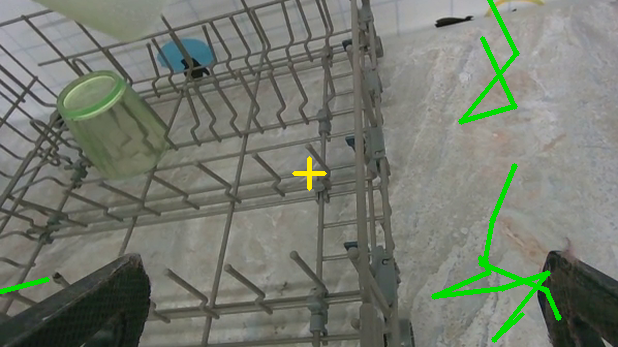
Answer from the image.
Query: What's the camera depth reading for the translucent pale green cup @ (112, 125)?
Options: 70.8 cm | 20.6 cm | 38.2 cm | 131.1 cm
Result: 38.2 cm
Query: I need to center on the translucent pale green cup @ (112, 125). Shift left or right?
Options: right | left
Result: left
